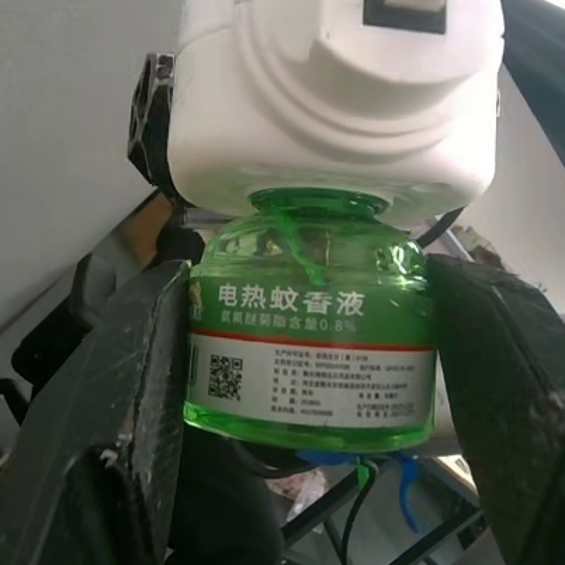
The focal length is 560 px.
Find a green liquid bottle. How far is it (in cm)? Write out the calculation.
Location: (309, 315)
Edges: (308, 449), (317, 192)
Apparent size = √((317 - 308)² + (449 - 192)²) = 257 px
Physical size ≈ 4.1 cm
Distance = focal length · physical size / apparent size = 560 · 4.1 / 257 = 8.9 cm
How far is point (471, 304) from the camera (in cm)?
8.1
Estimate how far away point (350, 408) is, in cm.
8.3
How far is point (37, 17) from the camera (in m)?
0.634
